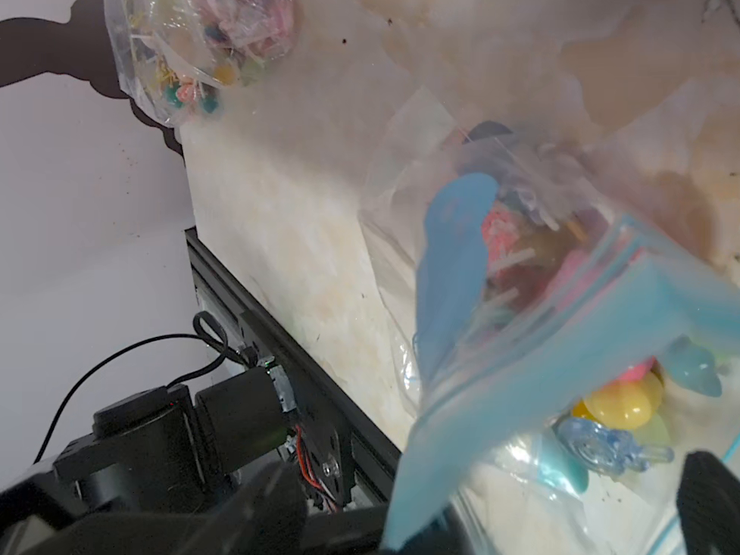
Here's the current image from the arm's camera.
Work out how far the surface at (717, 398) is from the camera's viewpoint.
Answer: 13.2 centimeters.
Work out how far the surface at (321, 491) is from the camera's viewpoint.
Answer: 45.1 centimeters.
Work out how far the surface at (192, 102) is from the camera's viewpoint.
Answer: 46.8 centimeters.
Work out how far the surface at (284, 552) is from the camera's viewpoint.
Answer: 10.4 centimeters.
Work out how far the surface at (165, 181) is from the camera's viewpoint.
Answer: 67.7 centimeters.
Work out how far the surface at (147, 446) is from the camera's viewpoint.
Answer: 39.9 centimeters.
